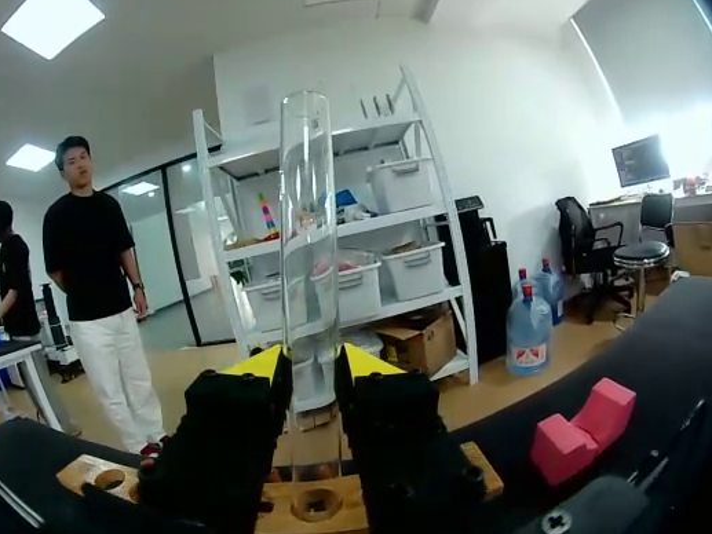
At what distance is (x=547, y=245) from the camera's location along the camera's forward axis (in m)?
1.890

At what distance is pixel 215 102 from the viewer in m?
2.295

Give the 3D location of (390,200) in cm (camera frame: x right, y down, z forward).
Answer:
(16.4, -30.9, 133.1)

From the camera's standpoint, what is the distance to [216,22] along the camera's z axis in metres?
1.296

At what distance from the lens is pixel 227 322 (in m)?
3.174

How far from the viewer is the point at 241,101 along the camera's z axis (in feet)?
5.419

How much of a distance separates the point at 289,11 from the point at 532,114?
1.968 metres

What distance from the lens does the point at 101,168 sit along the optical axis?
8.851 ft

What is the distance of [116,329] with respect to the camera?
1018 millimetres

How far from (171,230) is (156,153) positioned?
101.9cm

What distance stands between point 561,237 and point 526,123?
890mm

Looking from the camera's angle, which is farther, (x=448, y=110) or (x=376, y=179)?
(x=448, y=110)

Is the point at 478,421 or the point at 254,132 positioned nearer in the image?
the point at 478,421

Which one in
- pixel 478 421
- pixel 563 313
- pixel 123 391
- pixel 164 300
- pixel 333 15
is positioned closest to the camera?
pixel 478 421

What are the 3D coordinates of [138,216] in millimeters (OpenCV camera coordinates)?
(-2807, -607, 2970)

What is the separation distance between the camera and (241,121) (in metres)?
1.667

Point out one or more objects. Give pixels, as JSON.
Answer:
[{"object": "wooden rack", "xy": [313, 526]}, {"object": "clear glass test tube", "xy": [305, 237]}, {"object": "pink block", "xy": [585, 424]}]

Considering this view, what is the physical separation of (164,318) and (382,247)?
304.1 cm
